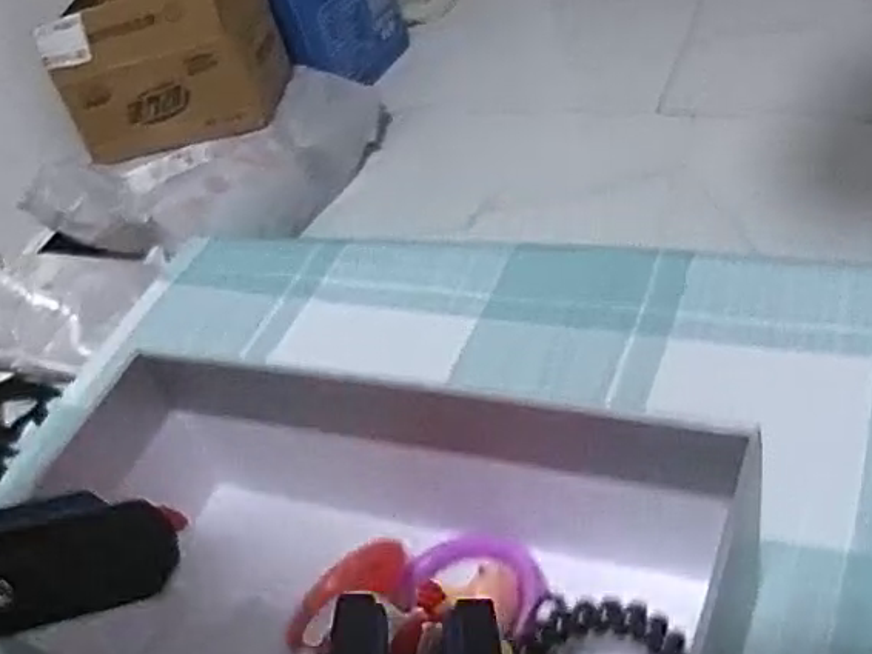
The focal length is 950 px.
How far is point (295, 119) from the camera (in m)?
1.188
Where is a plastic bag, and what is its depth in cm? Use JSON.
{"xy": [268, 182], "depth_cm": 112.6}
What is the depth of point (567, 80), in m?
1.297
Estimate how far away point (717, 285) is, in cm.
32.1
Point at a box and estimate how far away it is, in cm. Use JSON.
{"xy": [165, 50], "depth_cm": 108.5}
